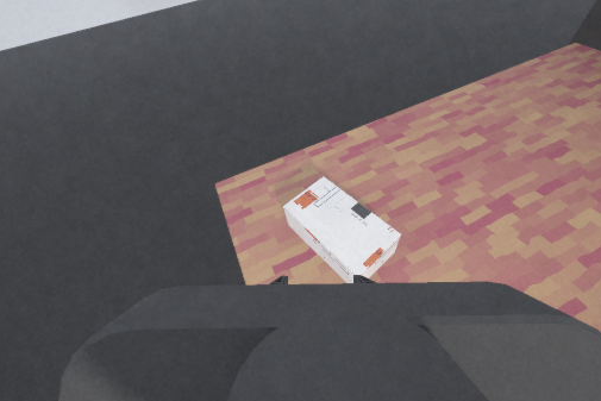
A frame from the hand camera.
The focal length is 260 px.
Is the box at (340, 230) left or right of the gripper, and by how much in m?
right 0.042
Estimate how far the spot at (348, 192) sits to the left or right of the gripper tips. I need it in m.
right 0.070
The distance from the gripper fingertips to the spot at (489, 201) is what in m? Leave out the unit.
0.399
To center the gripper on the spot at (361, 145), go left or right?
right
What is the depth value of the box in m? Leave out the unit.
0.361
